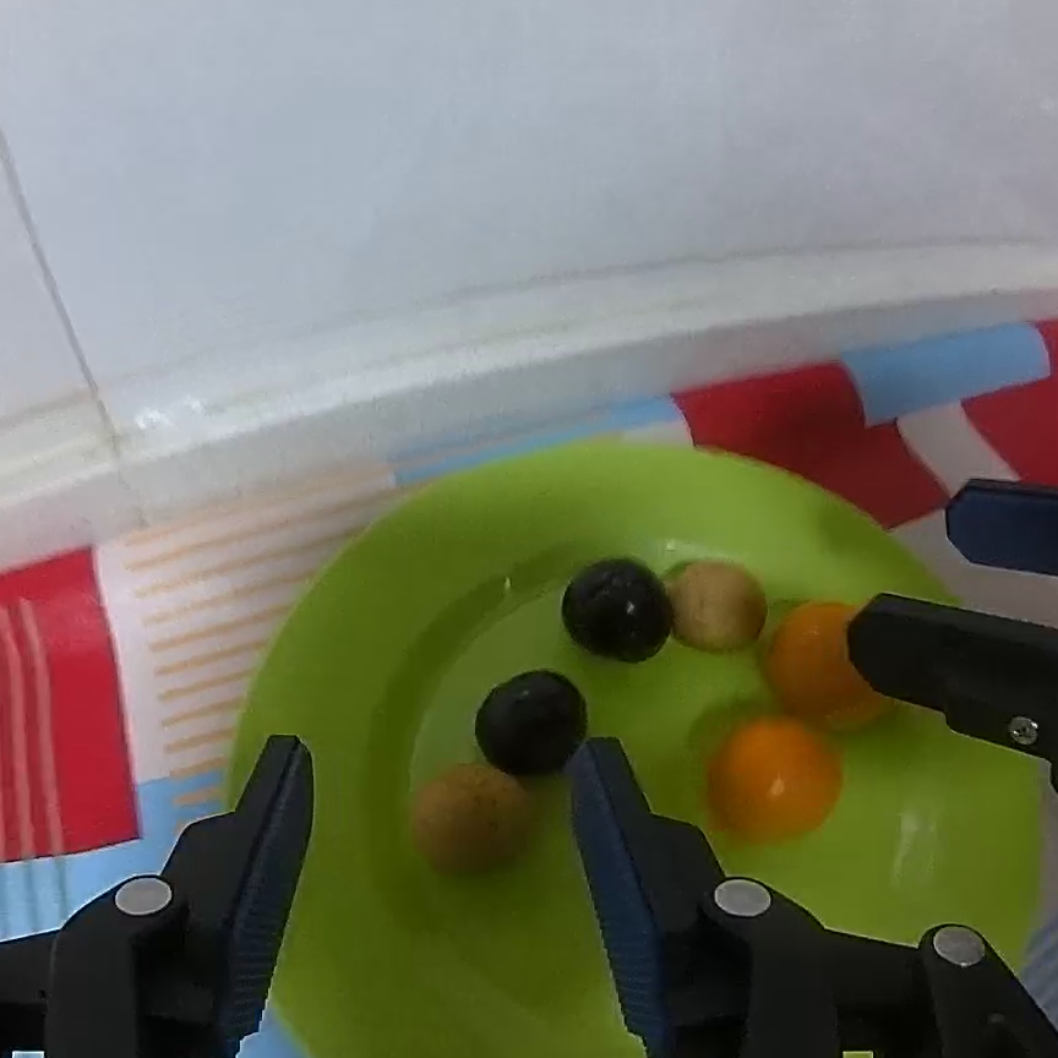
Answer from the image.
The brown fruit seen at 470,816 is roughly 2.9 centimetres across.
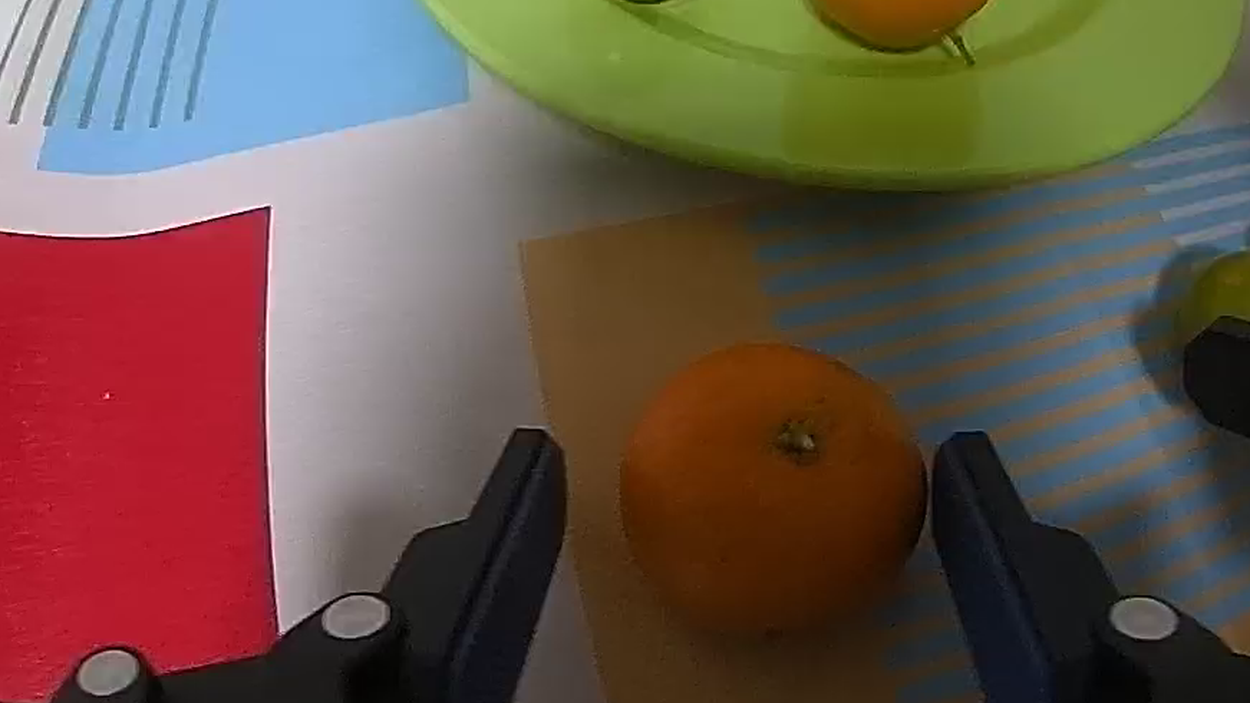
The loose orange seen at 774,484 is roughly 3.9 centimetres across.
